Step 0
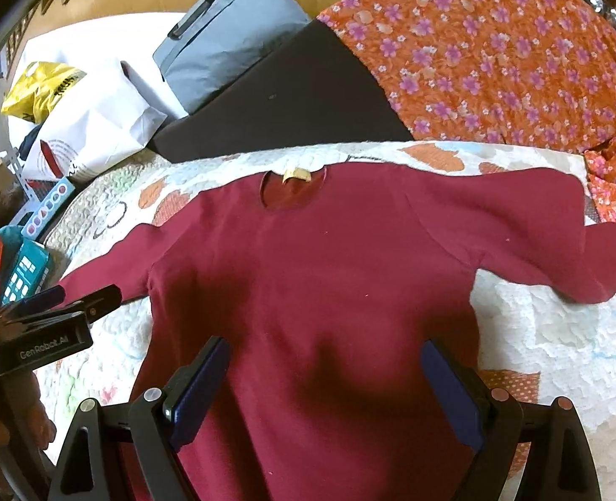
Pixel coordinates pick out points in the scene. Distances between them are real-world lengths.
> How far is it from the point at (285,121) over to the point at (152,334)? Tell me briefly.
Somewhere around 437 millimetres.
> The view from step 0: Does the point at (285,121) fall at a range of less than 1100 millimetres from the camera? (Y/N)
Y
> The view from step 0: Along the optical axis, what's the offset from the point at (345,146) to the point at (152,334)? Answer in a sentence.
I'd say -185 millimetres.
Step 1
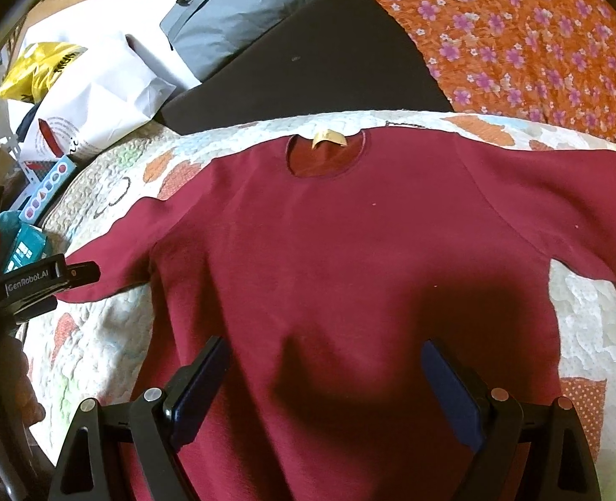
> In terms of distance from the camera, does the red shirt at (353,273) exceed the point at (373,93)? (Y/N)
N
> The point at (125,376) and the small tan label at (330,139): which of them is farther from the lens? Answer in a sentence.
The small tan label at (330,139) sits farther back.
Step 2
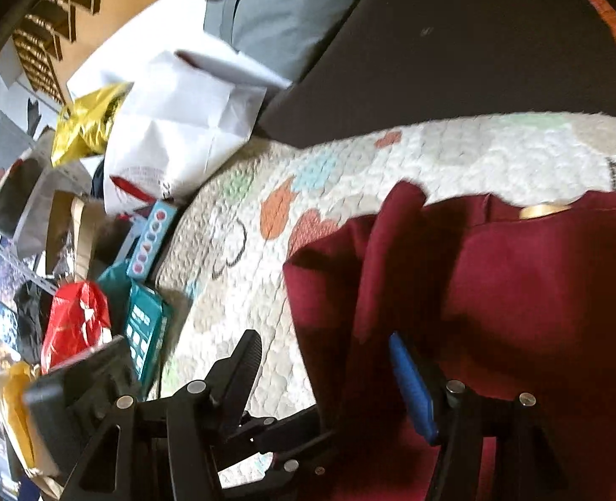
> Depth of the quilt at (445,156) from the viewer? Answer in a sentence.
The depth is 216 millimetres.
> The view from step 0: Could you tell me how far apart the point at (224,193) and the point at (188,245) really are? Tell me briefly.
About 105 millimetres.
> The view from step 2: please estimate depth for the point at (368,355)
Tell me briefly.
Approximately 118 millimetres.
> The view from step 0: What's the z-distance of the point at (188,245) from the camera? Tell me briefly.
Approximately 322 millimetres.
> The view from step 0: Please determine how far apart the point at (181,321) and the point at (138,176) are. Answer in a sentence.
They're about 584 millimetres apart.
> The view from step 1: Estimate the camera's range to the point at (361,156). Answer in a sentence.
It's roughly 263 millimetres from the lens.
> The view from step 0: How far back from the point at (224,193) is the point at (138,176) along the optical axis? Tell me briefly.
About 226 millimetres.
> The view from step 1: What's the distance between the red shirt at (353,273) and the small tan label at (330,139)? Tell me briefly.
Around 183 millimetres, point to point.
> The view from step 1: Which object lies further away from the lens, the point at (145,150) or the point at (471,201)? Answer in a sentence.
I think the point at (145,150).
